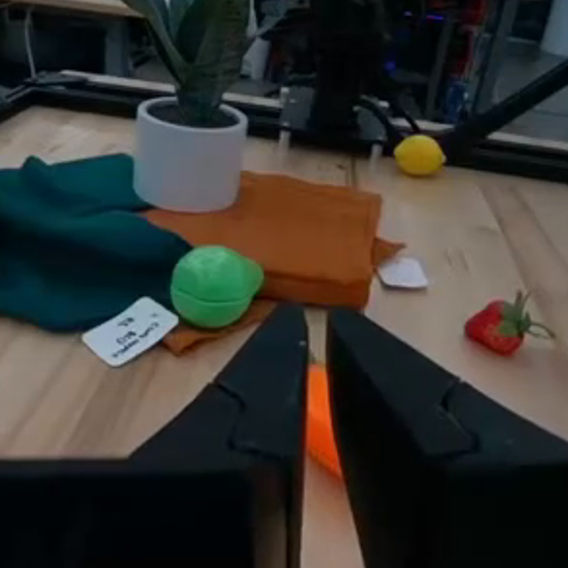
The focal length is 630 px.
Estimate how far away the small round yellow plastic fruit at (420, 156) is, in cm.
69.3
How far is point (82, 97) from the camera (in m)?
0.789
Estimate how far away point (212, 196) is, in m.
0.541
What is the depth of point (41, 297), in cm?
38.4
